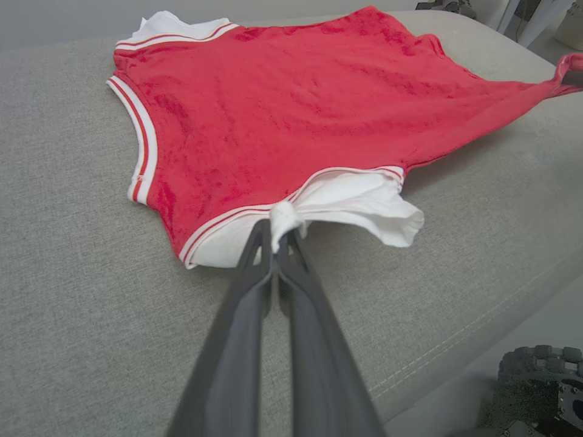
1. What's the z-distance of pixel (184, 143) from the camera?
24.7 cm
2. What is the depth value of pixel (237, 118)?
27.5 cm
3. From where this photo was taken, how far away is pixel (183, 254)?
18.6 cm
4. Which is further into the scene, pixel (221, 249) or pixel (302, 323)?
pixel (221, 249)
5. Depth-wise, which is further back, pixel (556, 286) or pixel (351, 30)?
pixel (351, 30)
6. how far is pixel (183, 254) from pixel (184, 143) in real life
11.0 cm
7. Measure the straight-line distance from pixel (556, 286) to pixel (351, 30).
40.1 cm
